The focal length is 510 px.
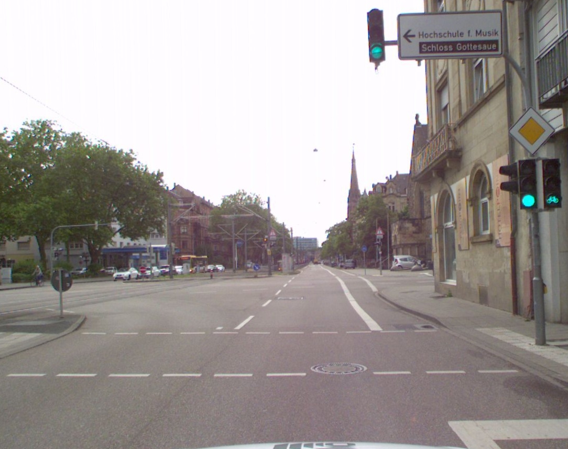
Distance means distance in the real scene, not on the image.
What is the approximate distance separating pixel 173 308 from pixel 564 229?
11625 mm

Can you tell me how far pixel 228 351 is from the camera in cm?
833

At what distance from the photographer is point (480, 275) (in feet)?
47.1

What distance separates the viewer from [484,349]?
7864mm

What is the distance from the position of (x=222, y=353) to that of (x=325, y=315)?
19.9ft

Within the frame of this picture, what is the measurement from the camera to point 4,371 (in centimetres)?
701

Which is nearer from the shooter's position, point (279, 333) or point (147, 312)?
point (279, 333)

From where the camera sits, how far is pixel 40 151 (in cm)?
7798

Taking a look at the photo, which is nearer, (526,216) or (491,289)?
(526,216)

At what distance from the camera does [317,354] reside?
7.90m

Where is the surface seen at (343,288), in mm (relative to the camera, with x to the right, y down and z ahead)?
(3148, 3289, 25931)

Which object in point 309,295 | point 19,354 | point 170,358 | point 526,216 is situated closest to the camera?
point 170,358

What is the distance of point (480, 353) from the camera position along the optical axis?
7543mm

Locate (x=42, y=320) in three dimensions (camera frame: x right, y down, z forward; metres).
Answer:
(-5.93, 2.35, 12.71)

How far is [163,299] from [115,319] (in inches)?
292

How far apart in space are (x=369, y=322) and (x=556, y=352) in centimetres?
483

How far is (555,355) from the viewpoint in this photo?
7.22m

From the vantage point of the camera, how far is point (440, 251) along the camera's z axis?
19.2m

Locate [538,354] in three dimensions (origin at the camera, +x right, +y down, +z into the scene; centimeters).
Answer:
(382, 193, 735)

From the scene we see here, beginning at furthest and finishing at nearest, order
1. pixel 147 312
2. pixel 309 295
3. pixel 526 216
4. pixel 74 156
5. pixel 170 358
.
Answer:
pixel 74 156, pixel 309 295, pixel 147 312, pixel 526 216, pixel 170 358

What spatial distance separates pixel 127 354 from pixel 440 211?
46.6ft

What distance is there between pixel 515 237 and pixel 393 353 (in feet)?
18.3

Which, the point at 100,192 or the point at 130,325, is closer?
the point at 130,325
